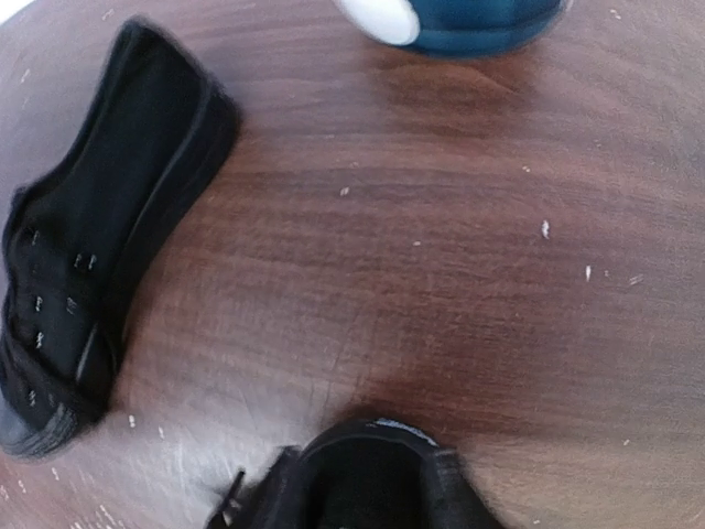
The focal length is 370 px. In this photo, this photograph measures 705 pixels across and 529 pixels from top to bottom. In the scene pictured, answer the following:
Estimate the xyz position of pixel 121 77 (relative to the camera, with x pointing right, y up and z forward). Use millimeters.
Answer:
(-94, 74, 116)

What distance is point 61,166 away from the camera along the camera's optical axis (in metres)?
0.121

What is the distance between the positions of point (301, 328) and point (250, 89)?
124mm

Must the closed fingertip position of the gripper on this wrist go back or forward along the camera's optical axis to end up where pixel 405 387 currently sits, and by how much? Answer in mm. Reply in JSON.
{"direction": "forward", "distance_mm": 47}

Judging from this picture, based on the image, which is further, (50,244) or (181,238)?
(181,238)

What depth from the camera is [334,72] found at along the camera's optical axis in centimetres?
16.7

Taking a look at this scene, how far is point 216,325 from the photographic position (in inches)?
6.27

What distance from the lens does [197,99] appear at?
0.142 meters

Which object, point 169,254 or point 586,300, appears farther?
point 169,254

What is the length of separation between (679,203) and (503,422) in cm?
12.6

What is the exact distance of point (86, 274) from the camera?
13.1 centimetres

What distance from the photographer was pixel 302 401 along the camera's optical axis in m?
0.146

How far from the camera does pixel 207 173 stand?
0.165 meters

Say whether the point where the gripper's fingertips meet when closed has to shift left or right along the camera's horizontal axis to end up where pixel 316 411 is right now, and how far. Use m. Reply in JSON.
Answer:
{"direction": "left", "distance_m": 0.019}

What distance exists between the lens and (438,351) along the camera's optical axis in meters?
0.139

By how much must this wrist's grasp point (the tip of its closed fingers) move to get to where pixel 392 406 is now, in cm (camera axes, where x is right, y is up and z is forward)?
(1.2, -0.2, 4.7)

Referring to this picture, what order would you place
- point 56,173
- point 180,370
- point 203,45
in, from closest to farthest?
point 56,173
point 180,370
point 203,45

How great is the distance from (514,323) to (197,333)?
5.42 inches

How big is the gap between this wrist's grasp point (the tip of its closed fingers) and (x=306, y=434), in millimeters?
59

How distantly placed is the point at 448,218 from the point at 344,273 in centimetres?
4.7

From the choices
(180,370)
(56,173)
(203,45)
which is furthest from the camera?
(203,45)

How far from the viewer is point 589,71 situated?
5.57 inches

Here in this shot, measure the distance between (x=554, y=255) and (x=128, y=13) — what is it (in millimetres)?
349

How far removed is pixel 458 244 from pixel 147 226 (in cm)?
13.5

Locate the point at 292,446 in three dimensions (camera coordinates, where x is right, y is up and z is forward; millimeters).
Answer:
(-28, -78, 144)

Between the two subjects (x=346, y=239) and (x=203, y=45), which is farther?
(x=203, y=45)

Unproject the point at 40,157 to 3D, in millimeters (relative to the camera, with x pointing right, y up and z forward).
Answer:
(-256, 84, 216)
